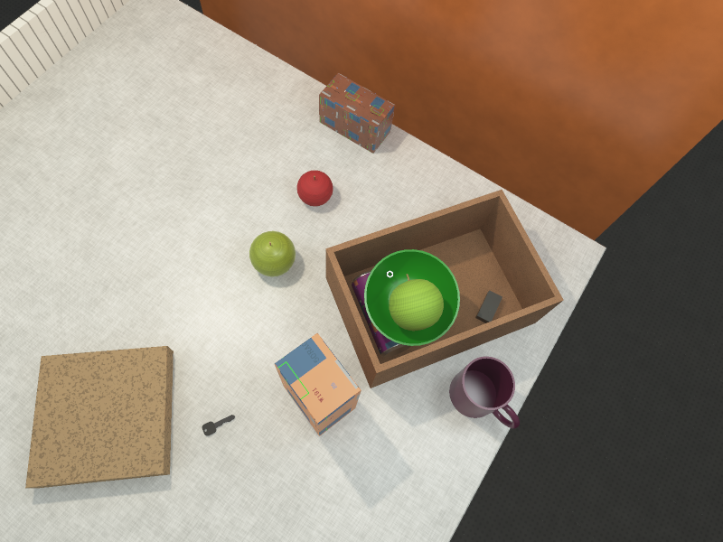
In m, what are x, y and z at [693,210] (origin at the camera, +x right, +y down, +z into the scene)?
(1.234, -0.223, 2.023)

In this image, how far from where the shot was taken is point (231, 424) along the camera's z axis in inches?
32.51

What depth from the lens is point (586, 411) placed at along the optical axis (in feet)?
5.640

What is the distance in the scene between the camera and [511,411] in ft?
2.555

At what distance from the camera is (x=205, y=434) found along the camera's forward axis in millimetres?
815

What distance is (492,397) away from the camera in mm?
860

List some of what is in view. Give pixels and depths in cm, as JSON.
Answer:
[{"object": "key", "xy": [214, 425], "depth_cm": 82.0}, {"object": "box", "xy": [355, 112], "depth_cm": 95.9}, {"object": "block", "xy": [489, 307], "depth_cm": 90.4}, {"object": "mug", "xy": [484, 390], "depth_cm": 86.3}]

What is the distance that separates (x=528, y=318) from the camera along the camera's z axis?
83.2cm

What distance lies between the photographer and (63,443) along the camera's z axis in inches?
30.23

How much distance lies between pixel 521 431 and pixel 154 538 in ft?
3.988

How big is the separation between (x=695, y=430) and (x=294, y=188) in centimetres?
153.0

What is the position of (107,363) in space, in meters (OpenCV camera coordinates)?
(-0.380, 0.138, 0.813)

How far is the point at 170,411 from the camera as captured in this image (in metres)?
0.819

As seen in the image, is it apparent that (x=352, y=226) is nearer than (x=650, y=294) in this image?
Yes

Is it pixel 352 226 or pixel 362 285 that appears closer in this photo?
pixel 362 285

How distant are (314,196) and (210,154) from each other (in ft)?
0.755

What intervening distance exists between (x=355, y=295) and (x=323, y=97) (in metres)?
0.360

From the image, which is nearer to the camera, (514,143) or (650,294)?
(514,143)
